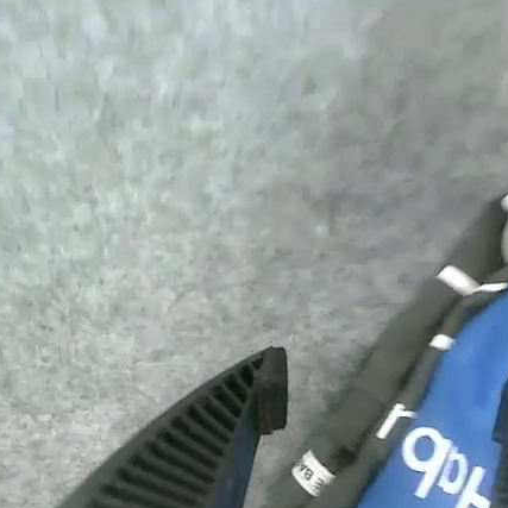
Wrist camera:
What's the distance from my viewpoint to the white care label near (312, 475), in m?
0.175 metres
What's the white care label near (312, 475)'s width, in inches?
0.5 inches
